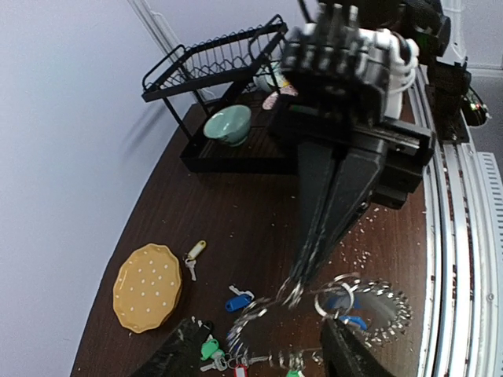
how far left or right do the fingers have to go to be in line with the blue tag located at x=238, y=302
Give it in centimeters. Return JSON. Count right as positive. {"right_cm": -3.9}
